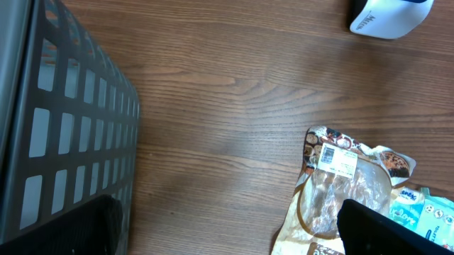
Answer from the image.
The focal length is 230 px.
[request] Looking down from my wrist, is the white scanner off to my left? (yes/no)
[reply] No
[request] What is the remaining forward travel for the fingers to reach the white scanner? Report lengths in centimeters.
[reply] 29.6 centimetres
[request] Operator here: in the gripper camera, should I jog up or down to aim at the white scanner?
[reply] Up
